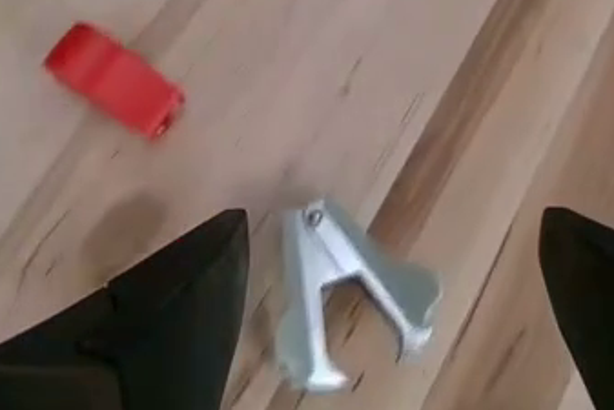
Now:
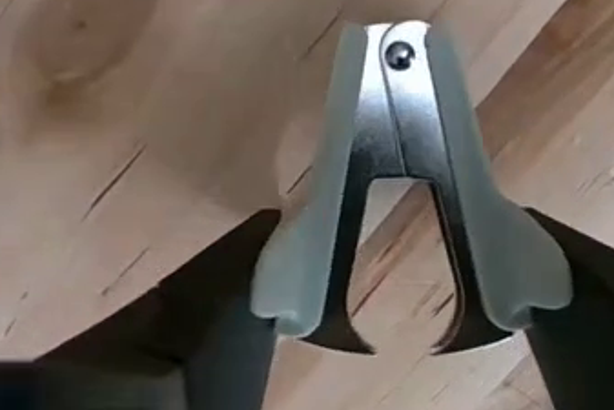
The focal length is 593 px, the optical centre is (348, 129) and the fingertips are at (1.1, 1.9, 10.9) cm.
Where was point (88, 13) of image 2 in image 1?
[124, 226]
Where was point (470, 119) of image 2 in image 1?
[366, 238]
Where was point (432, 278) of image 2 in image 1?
[371, 341]
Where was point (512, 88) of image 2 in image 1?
[384, 219]
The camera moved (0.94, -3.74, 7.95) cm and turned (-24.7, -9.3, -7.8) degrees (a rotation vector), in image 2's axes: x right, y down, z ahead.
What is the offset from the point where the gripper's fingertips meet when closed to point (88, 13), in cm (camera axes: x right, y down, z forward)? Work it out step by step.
In image 1: (124, 226)
Lens distortion: small
With the camera's turn undone = (124, 226) rotated by (24.7, 9.3, 7.8) degrees = (231, -58)
Parallax in x = 231 − 88 = 143 px
Pixels from centre = 231 − 348 = -117 px
Depth = (focal length × move right − pixels from centre × move ahead) / parallax = (593 × 0.94 − (-117) × 7.95) / 143 = (557.42 − (-930.15)) / 143 = 1487.57 / 143 = 10.4 cm
Right of the camera = (x − centre x) × depth / focal length = (88 − 348) × 10.4 / 593 = -4.6 cm
Down from the camera = (y − centre y) × depth / focal length = (13 − 129) × 10.4 / 593 = -2.0 cm
Offset = (right, down, depth) − fingertips = (-4.6, -2.0, 10.4) − (1.1, 1.9, 10.9) = (-5.7, -3.9, -0.5) cm
Between the fingers? no
